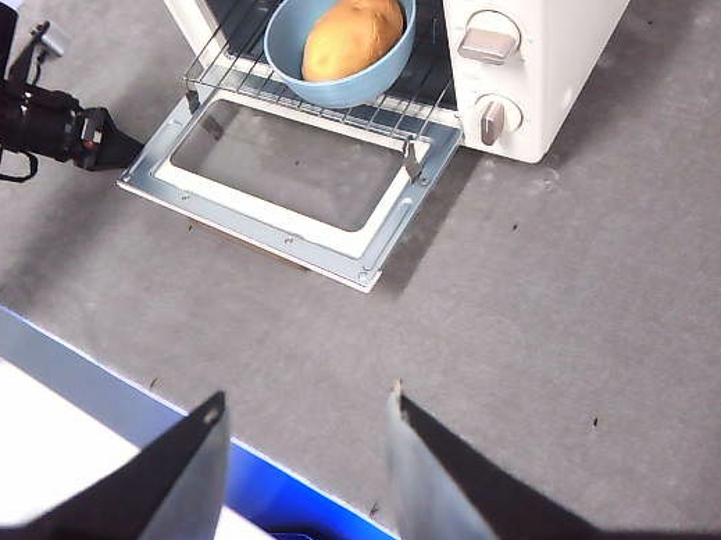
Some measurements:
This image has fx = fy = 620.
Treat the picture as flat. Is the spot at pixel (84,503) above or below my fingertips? below
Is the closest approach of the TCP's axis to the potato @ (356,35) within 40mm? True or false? false
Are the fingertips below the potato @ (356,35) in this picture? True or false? true
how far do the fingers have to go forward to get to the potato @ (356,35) 15in
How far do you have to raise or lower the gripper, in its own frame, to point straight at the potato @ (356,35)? 3in up
